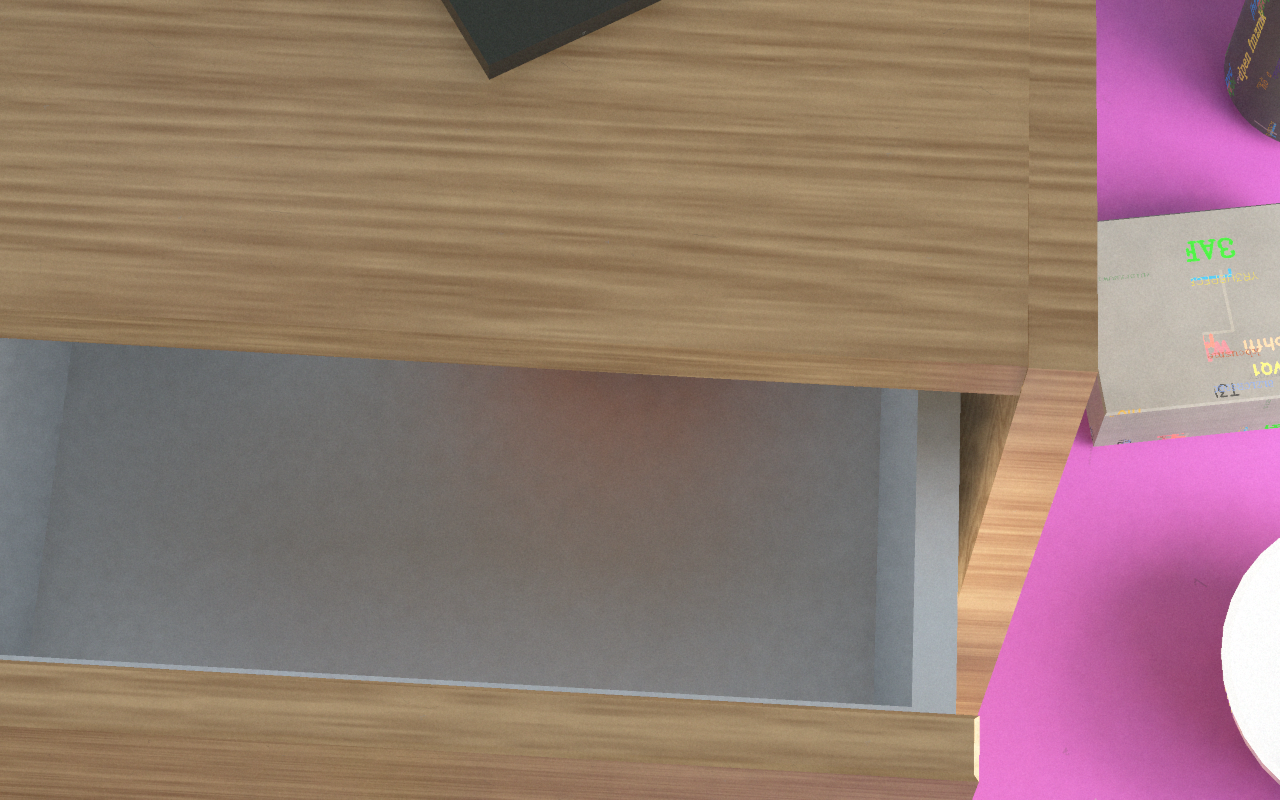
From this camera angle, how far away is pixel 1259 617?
3.599 ft

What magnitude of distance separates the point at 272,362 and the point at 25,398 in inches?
2.61

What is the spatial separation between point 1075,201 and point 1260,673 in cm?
54.5

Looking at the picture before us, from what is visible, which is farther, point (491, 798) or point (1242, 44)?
point (1242, 44)

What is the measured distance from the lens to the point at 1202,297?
113.9 centimetres

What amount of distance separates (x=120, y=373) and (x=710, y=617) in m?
0.140

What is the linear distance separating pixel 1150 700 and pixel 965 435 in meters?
0.450

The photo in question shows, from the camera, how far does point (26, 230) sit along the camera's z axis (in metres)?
0.580

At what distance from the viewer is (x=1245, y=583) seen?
1.079 m

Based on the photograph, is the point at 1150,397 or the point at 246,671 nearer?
the point at 246,671

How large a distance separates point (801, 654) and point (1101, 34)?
58.2 cm

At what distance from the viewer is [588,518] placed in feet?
2.281

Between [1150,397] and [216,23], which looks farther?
[1150,397]

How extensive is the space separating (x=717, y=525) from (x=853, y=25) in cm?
13.7

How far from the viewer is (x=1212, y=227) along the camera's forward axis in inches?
45.29

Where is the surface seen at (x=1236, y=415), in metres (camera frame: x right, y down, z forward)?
(0.209, 0.005, 1.134)

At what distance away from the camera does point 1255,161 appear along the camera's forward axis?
119.4 centimetres

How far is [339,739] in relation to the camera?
55.7cm

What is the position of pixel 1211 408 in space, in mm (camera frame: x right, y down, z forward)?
(199, 3, 1125)

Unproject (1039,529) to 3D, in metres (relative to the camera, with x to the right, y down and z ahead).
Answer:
(0.079, 0.026, 0.639)

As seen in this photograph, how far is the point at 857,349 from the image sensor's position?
1.881 feet
